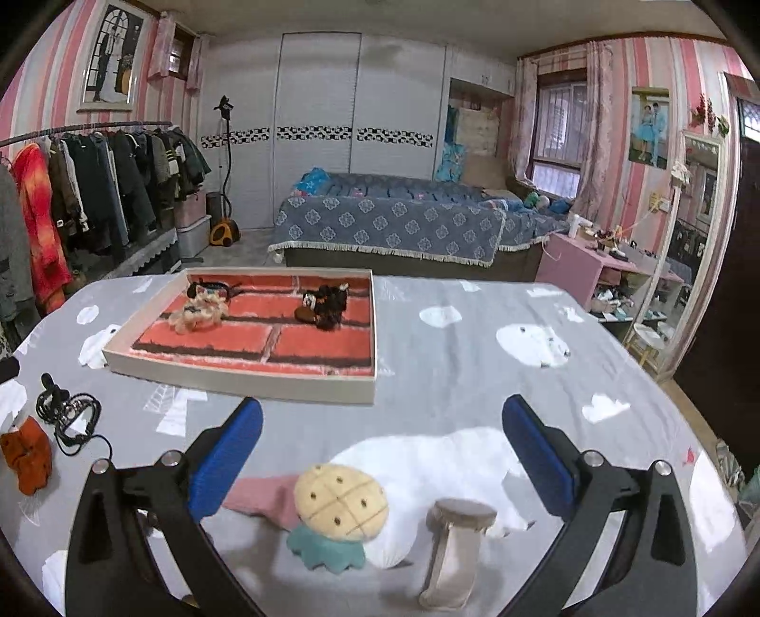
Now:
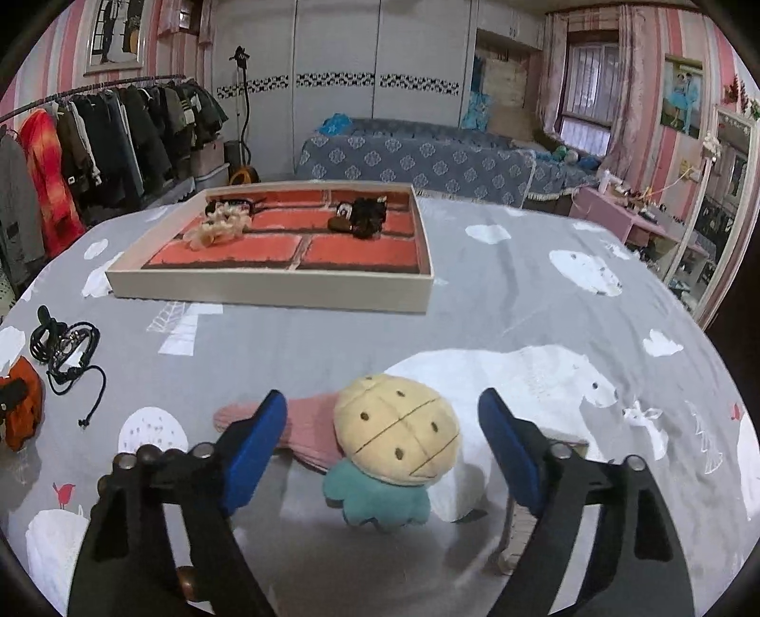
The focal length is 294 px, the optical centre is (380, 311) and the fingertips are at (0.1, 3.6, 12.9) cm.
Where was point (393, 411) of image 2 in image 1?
[333, 492]
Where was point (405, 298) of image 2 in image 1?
[355, 393]
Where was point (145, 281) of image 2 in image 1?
[138, 364]
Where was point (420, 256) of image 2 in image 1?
[372, 350]
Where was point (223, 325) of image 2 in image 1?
[208, 412]
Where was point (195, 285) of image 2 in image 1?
[183, 375]
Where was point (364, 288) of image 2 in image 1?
[320, 387]
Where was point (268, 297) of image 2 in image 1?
[244, 389]
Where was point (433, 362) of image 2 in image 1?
[375, 448]
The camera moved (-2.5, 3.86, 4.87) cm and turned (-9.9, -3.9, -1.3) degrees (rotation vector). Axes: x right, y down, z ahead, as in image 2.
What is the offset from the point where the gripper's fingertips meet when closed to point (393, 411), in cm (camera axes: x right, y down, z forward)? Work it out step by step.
In image 1: (333, 492)
Lens distortion: too large to triangulate
Depth by eye ~ 11.8 cm
Right of the camera ~ 0.5 cm
Down from the camera ~ 4.2 cm
From the fingertips = (right, down, depth) - fingertips = (0.5, 4.2, 11.8) - (0.1, 3.6, 12.9) = (0.4, 0.6, -1.1) cm
Between the fingers? yes
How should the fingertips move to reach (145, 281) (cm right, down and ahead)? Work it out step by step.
In image 1: (138, 364)
Lens distortion: too large to triangulate
Depth by eye ~ 21.0 cm
Right of the camera ~ -22.3 cm
Down from the camera ~ -2.9 cm
From the fingertips = (right, down, depth) - fingertips = (-22.3, -2.9, 21.0) - (0.1, 3.6, 12.9) = (-22.4, -6.5, 8.1) cm
Between the fingers? no
